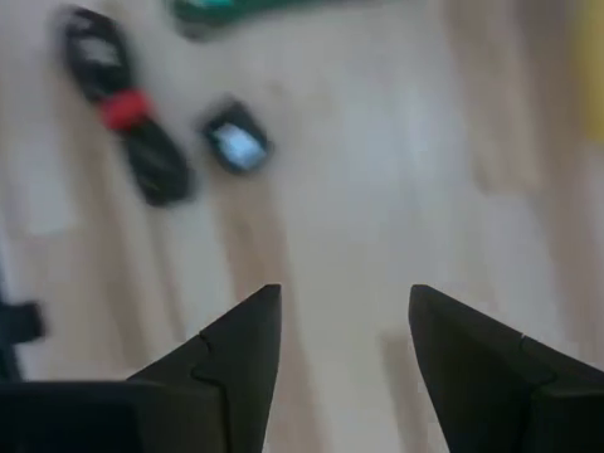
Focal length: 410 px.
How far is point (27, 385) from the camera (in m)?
0.035
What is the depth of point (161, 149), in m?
0.244
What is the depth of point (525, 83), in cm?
28.3
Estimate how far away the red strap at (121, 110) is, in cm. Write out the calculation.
True size ≈ 2.7 cm
Endpoints: (102, 120), (145, 99)
Apparent size = √((145 - 102)² + (120 - 99)²) = 48 px
Distance from the camera = focal length · true size / apparent size = 410 · 2.7 / 48 = 23.1 cm
